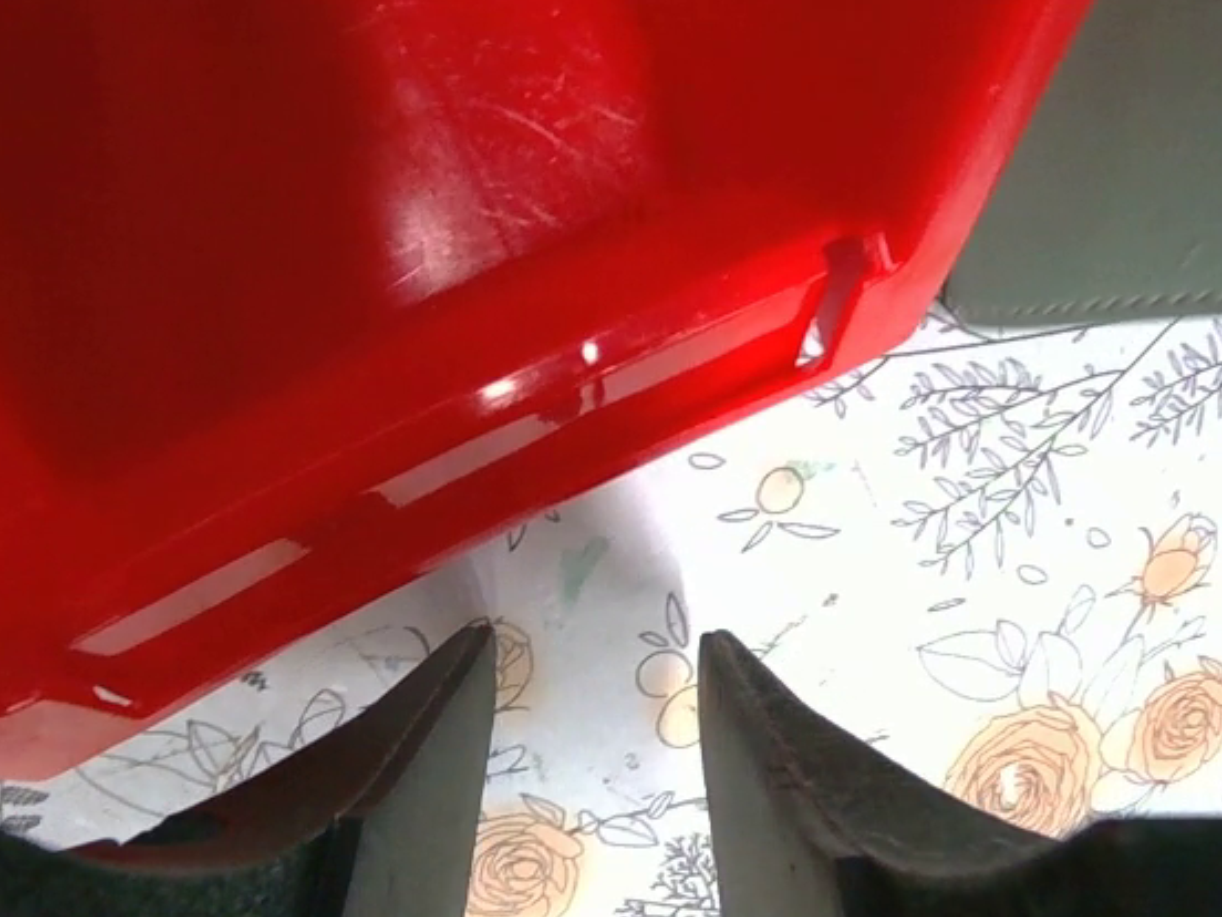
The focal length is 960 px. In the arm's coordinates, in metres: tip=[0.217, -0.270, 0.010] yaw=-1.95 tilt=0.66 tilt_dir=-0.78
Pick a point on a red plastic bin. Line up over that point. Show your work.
Red plastic bin: at (198, 286)
Where the gripper would land: (584, 631)
Offset right in the picture ~ -0.053 m
Offset up in the picture ~ 0.055 m
Picture right, in the arm's axes = (cos(yaw), sin(yaw)) = (cos(-1.95), sin(-1.95)) = (-0.370, -0.929)
Picture up, in the arm's axes = (-sin(yaw), cos(yaw)) = (0.929, -0.370)
Move = offset right * picture right + offset up * picture up = -0.053 * (-0.370, -0.929) + 0.055 * (0.929, -0.370) = (0.071, 0.029) m
New position = tip + move = (0.217, -0.270) + (0.071, 0.029) = (0.288, -0.241) m
Length of the move = sqrt(0.071**2 + 0.029**2) = 0.077 m
Lined up before moving (within 0.02 m)? 0.077 >= 0.02, so no
